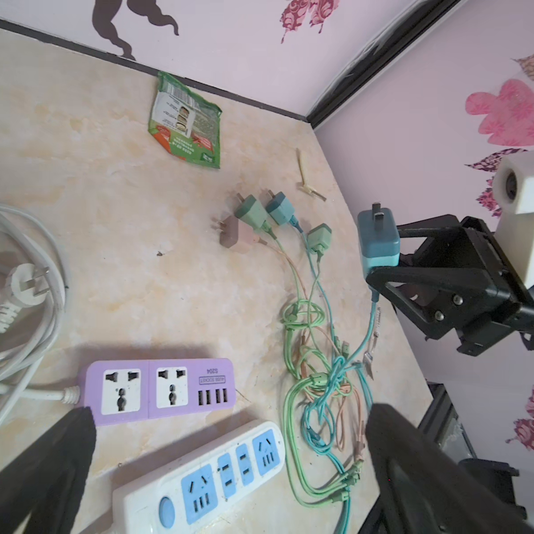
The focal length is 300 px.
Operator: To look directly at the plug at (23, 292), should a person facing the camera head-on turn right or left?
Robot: Right
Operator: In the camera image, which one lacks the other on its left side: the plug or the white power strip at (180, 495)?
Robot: The plug
